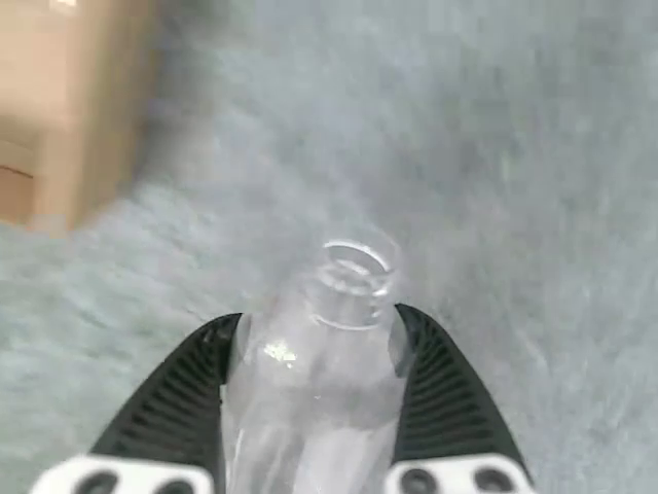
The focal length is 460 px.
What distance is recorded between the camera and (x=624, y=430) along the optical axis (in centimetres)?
24.5

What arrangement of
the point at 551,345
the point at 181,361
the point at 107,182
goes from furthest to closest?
the point at 551,345 > the point at 107,182 > the point at 181,361

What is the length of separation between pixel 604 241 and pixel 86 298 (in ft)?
0.779

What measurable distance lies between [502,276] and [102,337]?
0.606ft

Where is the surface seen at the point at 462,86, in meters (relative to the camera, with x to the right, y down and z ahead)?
(0.053, -0.069, 0.199)

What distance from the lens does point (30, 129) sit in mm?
185

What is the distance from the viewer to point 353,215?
0.207 m

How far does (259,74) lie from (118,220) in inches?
3.37

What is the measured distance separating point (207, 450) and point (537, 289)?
0.183 metres

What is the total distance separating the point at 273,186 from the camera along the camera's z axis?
0.659ft

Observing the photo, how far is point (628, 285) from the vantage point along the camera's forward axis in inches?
8.91

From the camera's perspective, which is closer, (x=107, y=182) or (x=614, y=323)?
(x=107, y=182)

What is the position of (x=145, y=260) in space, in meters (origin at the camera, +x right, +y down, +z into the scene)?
(-0.084, 0.006, 0.203)

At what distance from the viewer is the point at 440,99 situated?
0.199m

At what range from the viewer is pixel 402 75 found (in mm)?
196

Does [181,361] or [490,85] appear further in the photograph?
[490,85]

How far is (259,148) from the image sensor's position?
197mm
